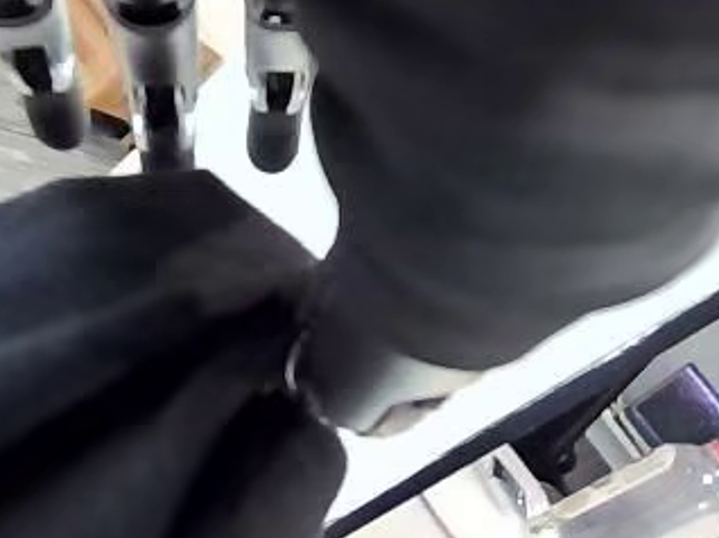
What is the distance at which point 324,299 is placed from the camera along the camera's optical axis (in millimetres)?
91

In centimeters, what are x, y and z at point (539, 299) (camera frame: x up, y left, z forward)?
(-0.3, -1.7, 7.0)

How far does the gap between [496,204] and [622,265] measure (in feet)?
0.05

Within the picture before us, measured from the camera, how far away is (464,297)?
0.231ft

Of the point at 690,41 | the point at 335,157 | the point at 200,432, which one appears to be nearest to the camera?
the point at 690,41

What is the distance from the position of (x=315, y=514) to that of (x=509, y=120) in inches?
2.67

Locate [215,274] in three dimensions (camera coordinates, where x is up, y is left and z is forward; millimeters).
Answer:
(-1, 21, 98)

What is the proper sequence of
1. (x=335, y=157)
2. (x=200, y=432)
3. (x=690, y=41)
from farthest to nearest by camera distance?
(x=200, y=432), (x=335, y=157), (x=690, y=41)

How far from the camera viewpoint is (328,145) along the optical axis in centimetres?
6.4

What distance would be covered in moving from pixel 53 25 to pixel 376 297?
0.224ft

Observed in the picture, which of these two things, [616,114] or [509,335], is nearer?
[616,114]

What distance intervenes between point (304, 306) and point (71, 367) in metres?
0.04

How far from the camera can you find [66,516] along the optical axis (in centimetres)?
7.3

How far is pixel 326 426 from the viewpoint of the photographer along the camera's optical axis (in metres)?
0.10

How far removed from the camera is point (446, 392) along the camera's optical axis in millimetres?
96

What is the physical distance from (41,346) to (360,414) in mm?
45

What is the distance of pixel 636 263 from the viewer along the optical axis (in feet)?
0.22

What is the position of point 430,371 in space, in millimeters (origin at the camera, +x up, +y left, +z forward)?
(-13, -9, 89)

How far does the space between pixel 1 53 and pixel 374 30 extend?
77mm

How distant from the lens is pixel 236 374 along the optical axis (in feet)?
0.32

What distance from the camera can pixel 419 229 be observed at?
64mm

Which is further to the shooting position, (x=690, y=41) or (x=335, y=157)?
(x=335, y=157)
